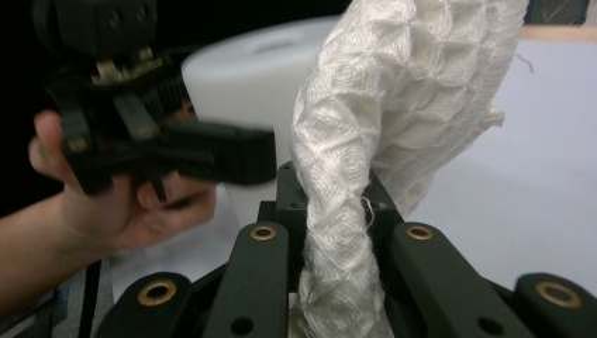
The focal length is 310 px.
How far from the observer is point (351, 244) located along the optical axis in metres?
0.070

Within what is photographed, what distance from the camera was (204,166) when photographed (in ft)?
0.372

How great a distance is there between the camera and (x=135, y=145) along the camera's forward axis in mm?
117

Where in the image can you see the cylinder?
[254,78]

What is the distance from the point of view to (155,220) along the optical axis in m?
0.199

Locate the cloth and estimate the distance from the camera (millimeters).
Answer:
(366,175), 76 millimeters

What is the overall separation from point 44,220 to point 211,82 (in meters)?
0.176

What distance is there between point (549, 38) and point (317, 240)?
0.434m

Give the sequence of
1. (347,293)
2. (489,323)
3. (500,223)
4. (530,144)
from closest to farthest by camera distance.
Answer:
1. (489,323)
2. (347,293)
3. (500,223)
4. (530,144)

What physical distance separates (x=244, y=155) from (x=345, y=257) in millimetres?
57

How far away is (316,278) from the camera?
0.071 meters

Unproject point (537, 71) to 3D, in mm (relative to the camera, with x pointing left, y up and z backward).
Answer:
(-237, 97, -301)

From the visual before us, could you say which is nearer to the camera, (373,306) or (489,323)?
(489,323)

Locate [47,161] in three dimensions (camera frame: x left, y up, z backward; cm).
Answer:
(11.8, 0.3, -14.2)

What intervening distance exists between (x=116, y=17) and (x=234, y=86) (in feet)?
0.261

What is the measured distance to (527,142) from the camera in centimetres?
23.5

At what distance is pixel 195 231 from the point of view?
0.276 m

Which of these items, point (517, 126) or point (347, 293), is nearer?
point (347, 293)

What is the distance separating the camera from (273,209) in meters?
0.088
